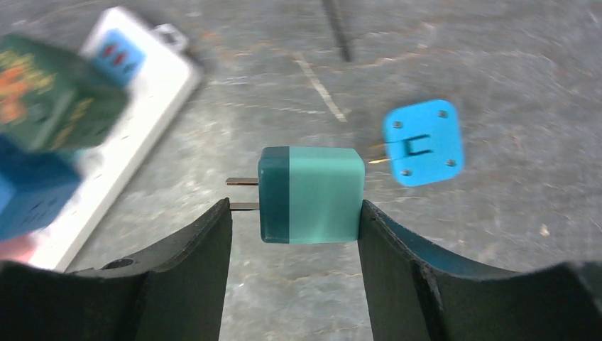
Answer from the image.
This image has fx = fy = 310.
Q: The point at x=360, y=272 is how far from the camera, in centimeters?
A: It's about 28.4 centimeters away.
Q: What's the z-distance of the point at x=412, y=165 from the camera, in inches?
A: It's about 9.8 inches away.
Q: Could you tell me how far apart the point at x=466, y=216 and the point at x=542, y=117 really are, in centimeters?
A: About 10.2 centimeters apart.
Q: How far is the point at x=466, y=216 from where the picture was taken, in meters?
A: 0.269 meters, roughly.
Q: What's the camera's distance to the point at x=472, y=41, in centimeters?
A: That's 24.6 centimeters.
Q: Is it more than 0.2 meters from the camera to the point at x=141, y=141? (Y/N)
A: Y
